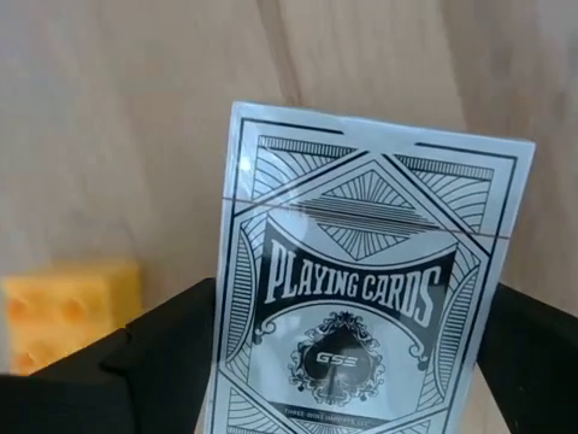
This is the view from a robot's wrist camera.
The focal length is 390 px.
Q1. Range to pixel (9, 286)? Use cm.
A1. about 10.8 centimetres

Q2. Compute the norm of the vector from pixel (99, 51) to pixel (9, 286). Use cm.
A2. about 7.0 centimetres

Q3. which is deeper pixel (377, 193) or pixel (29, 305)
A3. pixel (29, 305)

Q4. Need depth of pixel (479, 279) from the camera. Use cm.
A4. about 8.6 centimetres

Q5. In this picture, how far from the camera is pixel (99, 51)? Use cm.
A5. about 11.4 centimetres

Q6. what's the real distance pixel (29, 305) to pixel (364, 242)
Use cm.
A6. about 9.2 centimetres

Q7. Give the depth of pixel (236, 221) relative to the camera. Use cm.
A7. about 8.9 centimetres

